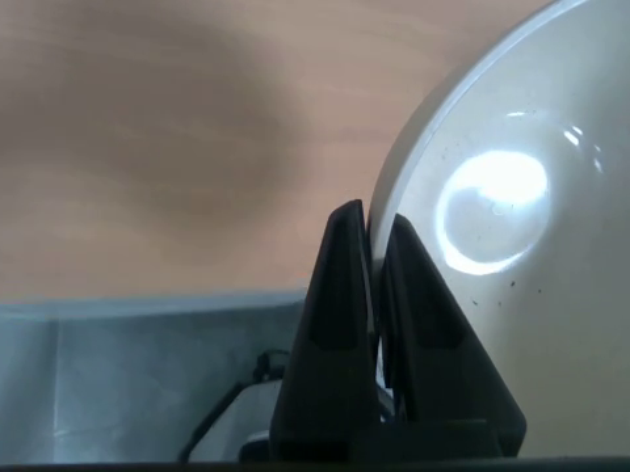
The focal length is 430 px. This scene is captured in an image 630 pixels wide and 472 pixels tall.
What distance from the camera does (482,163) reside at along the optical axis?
0.487 feet

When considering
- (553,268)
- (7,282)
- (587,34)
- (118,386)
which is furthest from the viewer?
(118,386)

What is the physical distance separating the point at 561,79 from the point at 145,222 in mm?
221

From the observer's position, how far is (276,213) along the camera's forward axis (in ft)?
0.942

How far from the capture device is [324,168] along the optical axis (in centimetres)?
30.8

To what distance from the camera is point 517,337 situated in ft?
0.519

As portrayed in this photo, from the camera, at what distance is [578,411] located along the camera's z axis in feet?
0.470

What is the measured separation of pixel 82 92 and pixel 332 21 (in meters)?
0.193

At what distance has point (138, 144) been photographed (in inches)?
10.46

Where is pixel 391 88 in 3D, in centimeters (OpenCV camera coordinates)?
(6.3, -12.1, 34.8)

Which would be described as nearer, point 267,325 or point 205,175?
point 205,175

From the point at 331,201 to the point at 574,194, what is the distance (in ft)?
0.561

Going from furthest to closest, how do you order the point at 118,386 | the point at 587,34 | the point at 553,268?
1. the point at 118,386
2. the point at 553,268
3. the point at 587,34

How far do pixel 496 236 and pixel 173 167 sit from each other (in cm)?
19.6

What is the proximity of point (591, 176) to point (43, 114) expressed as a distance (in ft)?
0.913

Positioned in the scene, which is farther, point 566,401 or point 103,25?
point 103,25

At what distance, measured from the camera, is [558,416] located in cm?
14.3

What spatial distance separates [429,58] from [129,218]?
0.922 ft

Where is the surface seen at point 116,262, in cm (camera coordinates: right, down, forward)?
(-11.1, 1.5, 24.6)

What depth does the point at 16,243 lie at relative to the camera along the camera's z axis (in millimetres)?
232

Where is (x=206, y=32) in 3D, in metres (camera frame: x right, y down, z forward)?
(-0.074, -0.141, 0.300)

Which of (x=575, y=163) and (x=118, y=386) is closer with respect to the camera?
(x=575, y=163)

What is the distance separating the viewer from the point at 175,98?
0.281m
